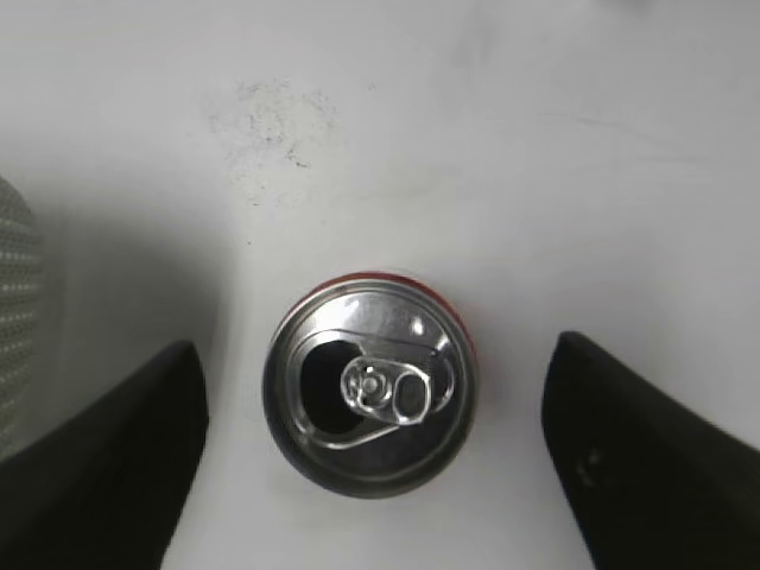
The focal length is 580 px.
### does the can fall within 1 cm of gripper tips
no

